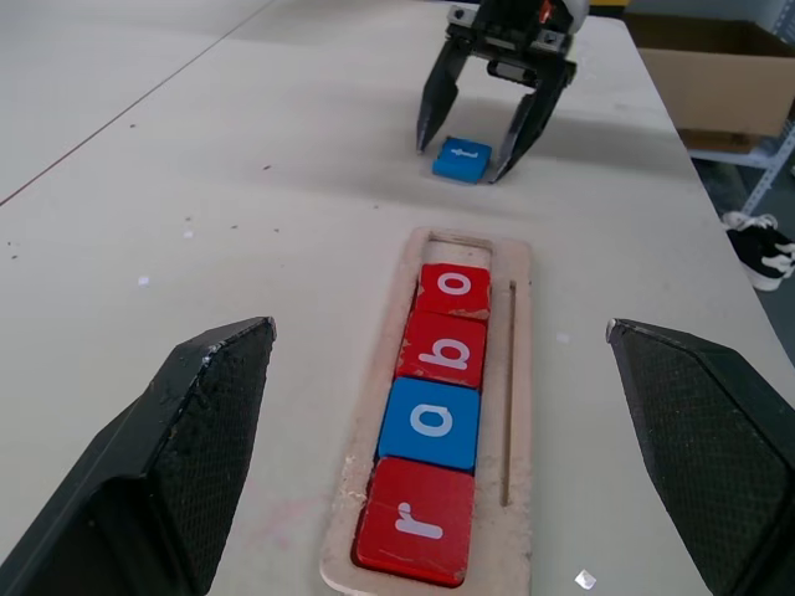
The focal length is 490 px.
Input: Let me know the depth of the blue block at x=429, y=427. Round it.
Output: 16 cm
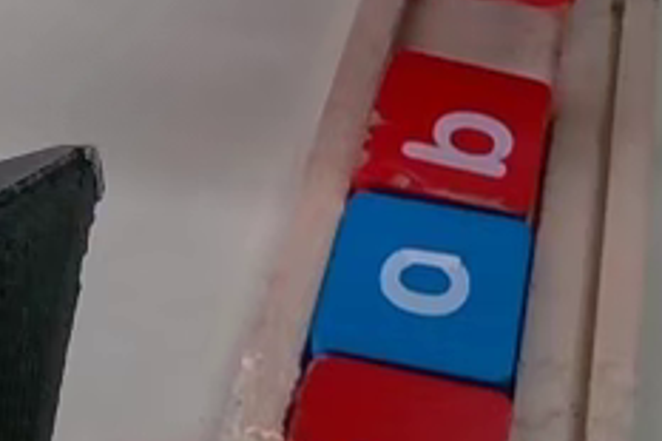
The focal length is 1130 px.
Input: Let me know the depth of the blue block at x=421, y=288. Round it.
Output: 18 cm
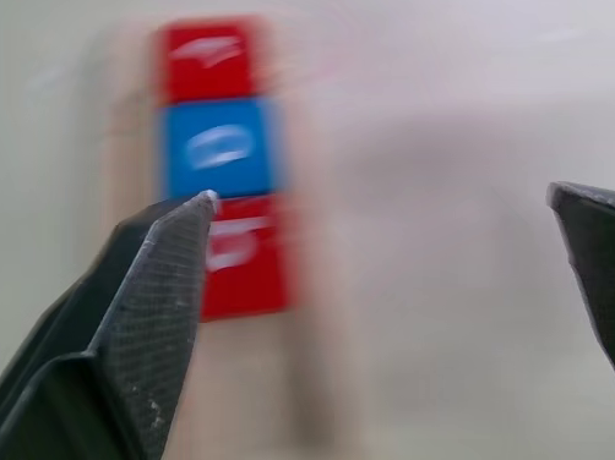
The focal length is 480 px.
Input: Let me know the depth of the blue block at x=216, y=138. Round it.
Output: 14 cm
